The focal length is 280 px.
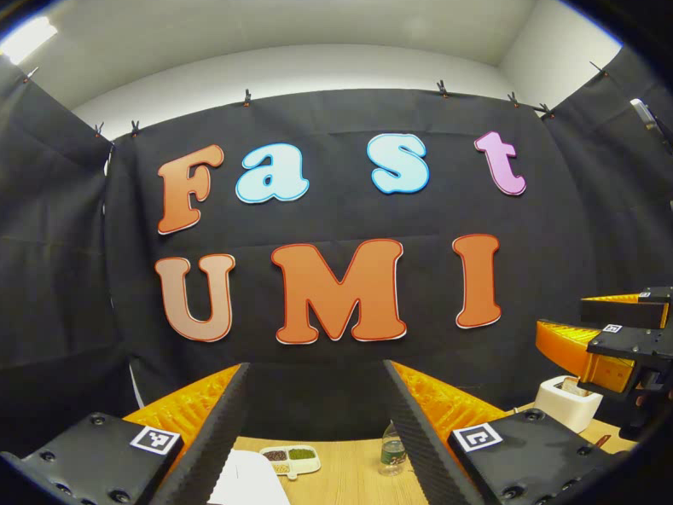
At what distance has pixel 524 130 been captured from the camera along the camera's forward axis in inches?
29.06

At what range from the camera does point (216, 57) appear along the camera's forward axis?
122.5 cm

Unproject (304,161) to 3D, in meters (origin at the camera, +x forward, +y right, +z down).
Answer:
(0.814, -0.095, -0.326)

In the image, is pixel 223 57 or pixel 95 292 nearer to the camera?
pixel 95 292

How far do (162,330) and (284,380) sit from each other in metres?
0.515

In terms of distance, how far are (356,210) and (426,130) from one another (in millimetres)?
409

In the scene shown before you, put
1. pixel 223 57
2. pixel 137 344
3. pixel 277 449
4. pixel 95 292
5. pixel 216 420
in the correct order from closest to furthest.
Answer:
pixel 216 420 < pixel 277 449 < pixel 95 292 < pixel 137 344 < pixel 223 57

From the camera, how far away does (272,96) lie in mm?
920

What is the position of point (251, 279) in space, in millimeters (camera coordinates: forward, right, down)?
(756, -246, 88)

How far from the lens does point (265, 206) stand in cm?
79.5

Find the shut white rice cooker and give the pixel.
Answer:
[246, 504]

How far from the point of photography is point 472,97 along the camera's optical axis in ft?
2.625

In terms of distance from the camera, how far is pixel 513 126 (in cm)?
74.9

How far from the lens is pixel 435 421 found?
0.083 metres

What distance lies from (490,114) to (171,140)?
1282 millimetres

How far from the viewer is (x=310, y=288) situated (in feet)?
2.391

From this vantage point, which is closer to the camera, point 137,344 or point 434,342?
point 434,342

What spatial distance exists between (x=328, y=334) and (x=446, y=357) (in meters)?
0.334
